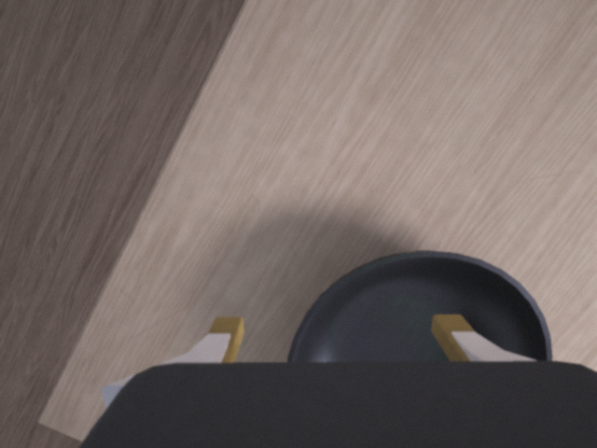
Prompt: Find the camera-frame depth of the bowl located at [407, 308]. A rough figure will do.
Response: Roughly 21 cm from the viewpoint.

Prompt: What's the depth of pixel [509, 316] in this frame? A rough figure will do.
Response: Maybe 19 cm.

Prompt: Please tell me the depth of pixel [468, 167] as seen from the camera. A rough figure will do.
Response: Around 19 cm.

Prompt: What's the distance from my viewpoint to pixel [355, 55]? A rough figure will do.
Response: It's roughly 18 cm from the lens.

